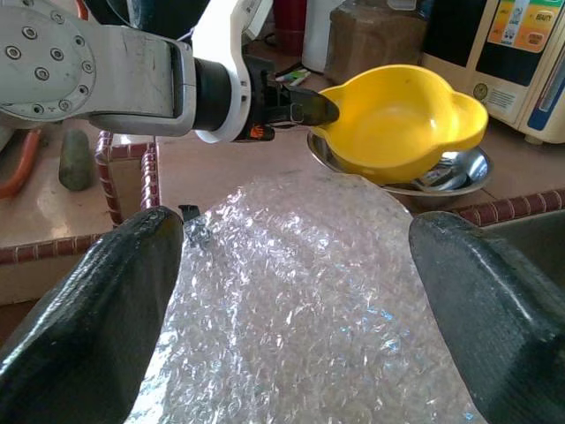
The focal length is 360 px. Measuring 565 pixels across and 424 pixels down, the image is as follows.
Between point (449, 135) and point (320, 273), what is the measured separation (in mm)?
178

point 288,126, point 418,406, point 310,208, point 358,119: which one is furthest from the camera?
point 358,119

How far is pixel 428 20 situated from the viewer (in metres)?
0.465

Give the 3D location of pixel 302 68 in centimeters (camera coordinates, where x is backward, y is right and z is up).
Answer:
(-64.5, 4.2, 25.4)

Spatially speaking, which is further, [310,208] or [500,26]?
[500,26]

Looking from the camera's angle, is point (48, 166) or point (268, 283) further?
point (48, 166)

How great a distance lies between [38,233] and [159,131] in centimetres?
31.5

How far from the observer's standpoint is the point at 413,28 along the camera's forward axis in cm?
45.8

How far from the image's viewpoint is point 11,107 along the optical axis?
6.17 inches

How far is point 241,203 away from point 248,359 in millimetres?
99

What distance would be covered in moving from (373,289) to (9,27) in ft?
0.673

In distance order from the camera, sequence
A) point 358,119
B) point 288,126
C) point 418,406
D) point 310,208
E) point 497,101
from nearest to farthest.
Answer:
1. point 418,406
2. point 310,208
3. point 288,126
4. point 358,119
5. point 497,101

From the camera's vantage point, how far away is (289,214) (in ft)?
0.724

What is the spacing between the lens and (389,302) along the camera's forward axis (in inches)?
6.67

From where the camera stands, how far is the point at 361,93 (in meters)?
0.327

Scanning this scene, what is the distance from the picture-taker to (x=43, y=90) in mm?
164

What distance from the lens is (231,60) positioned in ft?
0.769

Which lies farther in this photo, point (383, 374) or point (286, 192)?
point (286, 192)

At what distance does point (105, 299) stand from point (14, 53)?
15.4 cm

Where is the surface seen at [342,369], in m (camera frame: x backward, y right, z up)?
(-0.148, 0.027, -0.069)

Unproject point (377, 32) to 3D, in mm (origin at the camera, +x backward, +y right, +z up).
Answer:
(-453, 127, 227)

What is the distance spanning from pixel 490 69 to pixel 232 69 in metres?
0.327

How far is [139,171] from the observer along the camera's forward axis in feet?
1.252
